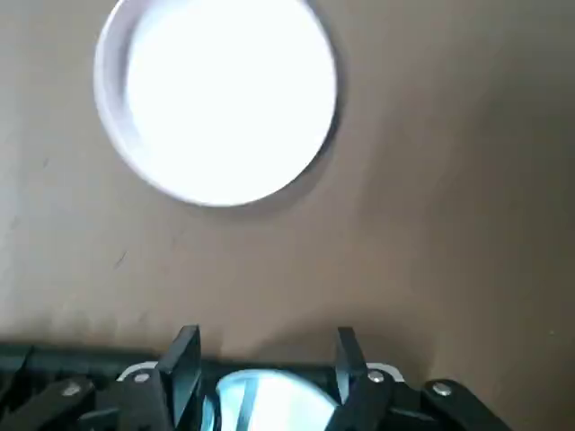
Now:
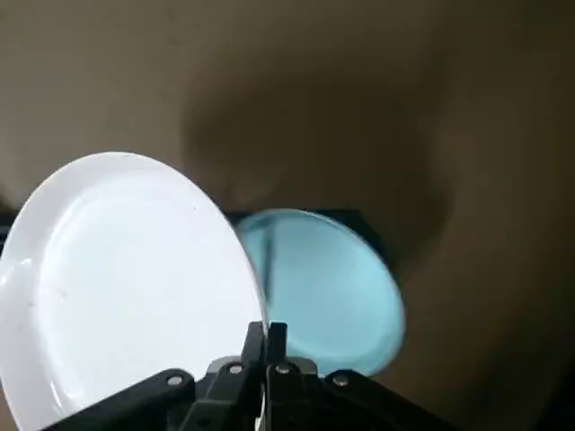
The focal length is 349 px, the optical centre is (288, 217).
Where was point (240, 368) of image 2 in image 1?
on the gripper
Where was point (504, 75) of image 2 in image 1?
[482, 258]
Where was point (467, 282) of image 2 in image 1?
out of view
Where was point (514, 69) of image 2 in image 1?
[491, 254]
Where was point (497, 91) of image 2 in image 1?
[476, 269]
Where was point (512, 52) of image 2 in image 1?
[490, 241]
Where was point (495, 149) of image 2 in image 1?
[472, 318]
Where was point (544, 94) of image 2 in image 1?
[515, 277]
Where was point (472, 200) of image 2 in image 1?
[448, 362]
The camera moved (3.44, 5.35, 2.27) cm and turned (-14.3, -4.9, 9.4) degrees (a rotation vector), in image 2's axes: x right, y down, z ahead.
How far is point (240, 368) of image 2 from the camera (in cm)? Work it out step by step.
Match in image 1: it moves with the camera, so can't triangulate
Estimated depth ≈ 11.0 cm
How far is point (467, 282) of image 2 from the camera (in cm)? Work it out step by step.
Match in image 1: out of view, so can't triangulate
Estimated depth ≈ 47.1 cm
